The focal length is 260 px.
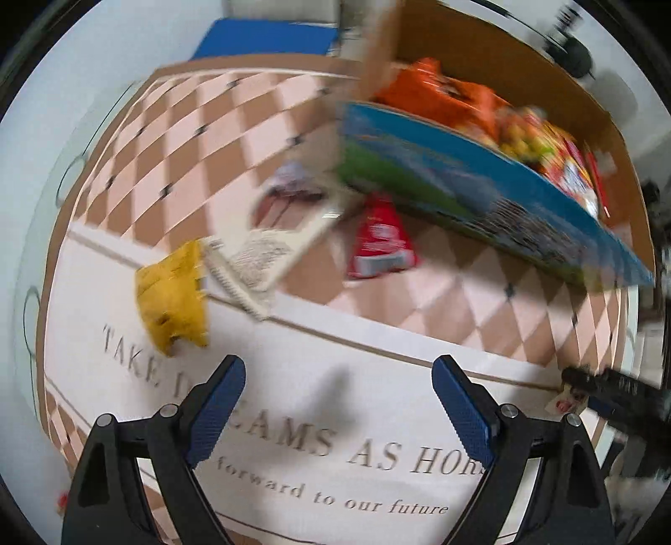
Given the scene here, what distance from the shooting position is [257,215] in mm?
179

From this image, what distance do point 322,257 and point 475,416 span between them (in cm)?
15.5

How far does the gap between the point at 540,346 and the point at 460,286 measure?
11.7 cm

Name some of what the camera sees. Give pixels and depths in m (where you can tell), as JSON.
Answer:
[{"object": "yellow packet", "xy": [172, 293], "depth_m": 0.168}, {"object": "red packet", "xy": [379, 239], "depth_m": 0.175}, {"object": "white packet", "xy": [260, 255], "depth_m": 0.175}, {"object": "small purple-white packet", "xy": [293, 180], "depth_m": 0.181}, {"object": "cardboard box", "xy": [482, 55]}, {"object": "white table", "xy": [161, 412]}]

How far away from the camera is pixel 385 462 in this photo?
0.572 ft

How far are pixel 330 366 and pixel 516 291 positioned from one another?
183mm

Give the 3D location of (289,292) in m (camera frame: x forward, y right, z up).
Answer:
(0.193, -0.036, -0.006)

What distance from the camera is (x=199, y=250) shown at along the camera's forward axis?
0.177 metres

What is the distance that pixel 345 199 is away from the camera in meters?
0.184

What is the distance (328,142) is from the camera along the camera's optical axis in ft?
0.713

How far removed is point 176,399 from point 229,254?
5.41 inches

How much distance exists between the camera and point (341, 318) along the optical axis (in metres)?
0.191

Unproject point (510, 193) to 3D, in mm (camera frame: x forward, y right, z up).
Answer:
(118, 100, 53)

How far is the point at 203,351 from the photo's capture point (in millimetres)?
184

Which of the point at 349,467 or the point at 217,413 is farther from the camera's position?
the point at 349,467

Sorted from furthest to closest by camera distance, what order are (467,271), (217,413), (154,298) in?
1. (467,271)
2. (154,298)
3. (217,413)

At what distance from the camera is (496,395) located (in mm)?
186

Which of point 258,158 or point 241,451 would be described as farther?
point 258,158
